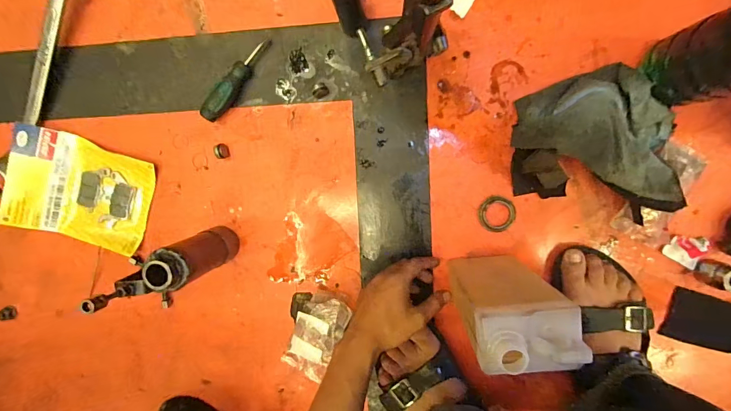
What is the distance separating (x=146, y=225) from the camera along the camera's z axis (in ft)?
1.800

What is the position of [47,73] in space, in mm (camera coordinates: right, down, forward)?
(-441, -183, 513)

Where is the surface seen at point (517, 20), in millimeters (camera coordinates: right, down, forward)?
(198, -242, 476)

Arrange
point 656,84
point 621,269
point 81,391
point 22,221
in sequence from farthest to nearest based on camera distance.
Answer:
point 81,391
point 22,221
point 621,269
point 656,84

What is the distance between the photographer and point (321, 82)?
1.644 feet

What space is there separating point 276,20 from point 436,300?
425 mm

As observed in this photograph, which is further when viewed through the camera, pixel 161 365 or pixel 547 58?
pixel 161 365

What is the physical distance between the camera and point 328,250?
1.744ft

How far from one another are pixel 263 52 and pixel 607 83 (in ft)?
1.446

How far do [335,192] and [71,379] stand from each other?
1.867ft

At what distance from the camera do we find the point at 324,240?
52.8cm

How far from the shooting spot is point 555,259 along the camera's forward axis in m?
0.500

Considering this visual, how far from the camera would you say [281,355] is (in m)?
0.559

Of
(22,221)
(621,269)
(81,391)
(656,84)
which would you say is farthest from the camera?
(81,391)

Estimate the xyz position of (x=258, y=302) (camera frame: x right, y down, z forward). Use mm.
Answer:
(-161, 146, 555)

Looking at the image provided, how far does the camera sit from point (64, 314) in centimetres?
61.4

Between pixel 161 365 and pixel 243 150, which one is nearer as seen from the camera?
pixel 243 150

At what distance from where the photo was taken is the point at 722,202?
49.0cm

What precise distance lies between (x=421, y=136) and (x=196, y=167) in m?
0.325

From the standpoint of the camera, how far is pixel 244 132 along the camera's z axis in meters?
0.523

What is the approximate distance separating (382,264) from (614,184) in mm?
314

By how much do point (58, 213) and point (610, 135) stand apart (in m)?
0.764

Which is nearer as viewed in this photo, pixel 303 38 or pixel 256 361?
pixel 303 38
